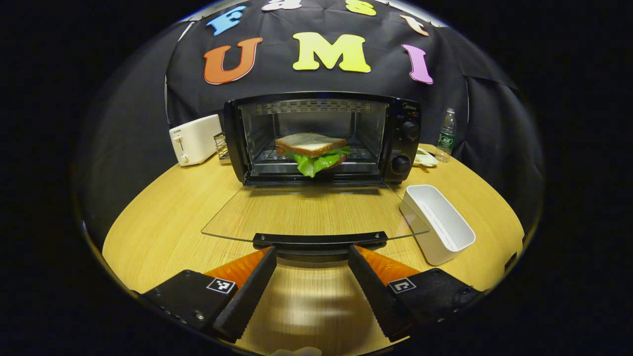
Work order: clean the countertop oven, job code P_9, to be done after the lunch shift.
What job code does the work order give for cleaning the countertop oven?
The job code for cleaning the countertop oven is P_9.

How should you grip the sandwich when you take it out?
Gently, without squashing it

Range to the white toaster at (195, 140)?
About 354 millimeters

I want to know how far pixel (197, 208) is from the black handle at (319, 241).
About 244 millimeters

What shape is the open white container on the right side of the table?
A long rectangular box

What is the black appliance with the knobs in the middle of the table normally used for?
It is normally used for toasting, baking or heating food.

